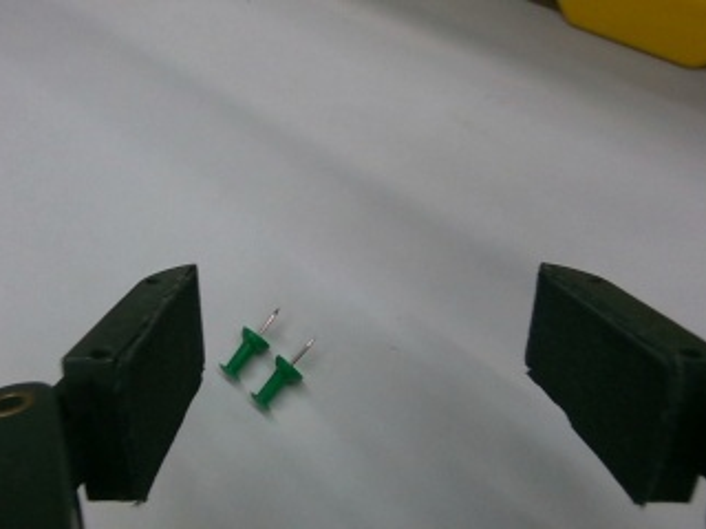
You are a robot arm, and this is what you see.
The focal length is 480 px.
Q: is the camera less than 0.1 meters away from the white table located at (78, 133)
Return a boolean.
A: False
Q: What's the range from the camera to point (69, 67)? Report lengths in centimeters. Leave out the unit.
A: 19.5
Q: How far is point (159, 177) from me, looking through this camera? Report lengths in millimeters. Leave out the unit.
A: 162
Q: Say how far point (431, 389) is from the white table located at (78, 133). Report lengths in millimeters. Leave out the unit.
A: 157
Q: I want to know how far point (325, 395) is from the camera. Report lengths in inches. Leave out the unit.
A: 4.9
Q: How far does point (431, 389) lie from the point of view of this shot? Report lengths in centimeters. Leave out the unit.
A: 12.4
